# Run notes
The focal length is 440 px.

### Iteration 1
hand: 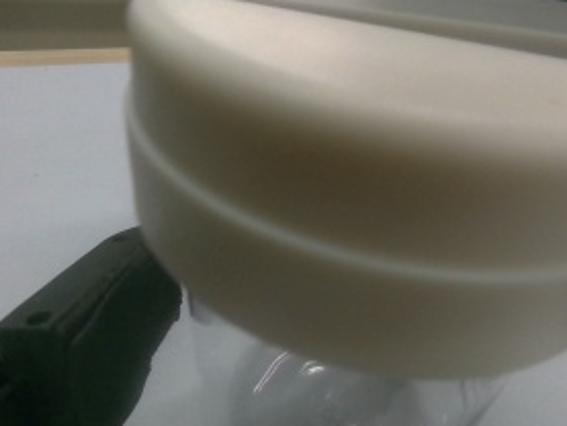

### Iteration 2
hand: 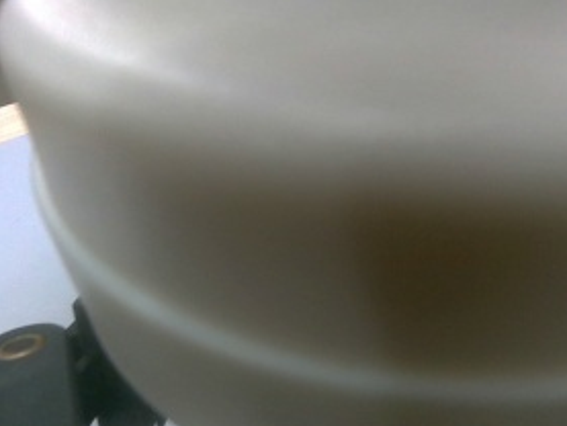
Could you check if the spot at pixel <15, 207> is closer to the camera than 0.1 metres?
no

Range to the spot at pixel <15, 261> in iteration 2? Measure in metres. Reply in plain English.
Seen from the camera, the spot at pixel <15, 261> in iteration 2 lies at a depth of 0.182 metres.

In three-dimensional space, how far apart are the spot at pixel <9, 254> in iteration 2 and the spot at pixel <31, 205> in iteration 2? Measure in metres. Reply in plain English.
Between the spot at pixel <9, 254> in iteration 2 and the spot at pixel <31, 205> in iteration 2, the distance is 0.031 metres.

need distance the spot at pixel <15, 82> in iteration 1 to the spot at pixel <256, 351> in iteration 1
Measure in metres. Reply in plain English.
The vector from the spot at pixel <15, 82> in iteration 1 to the spot at pixel <256, 351> in iteration 1 has a length of 0.255 metres.

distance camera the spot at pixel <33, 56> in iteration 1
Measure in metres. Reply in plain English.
The camera is separated from the spot at pixel <33, 56> in iteration 1 by 0.389 metres.

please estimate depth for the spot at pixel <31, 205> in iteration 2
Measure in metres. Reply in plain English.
The estimated depth of the spot at pixel <31, 205> in iteration 2 from the camera is 0.208 metres.

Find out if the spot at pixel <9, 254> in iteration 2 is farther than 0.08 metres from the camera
yes

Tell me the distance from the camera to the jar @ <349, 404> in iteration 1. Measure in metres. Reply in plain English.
The depth of the jar @ <349, 404> in iteration 1 is 0.125 metres.

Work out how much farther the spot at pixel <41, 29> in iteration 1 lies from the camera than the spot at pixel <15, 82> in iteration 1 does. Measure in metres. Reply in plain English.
The depth of the spot at pixel <41, 29> in iteration 1 exceeds that of the spot at pixel <15, 82> in iteration 1 by 0.929 metres.

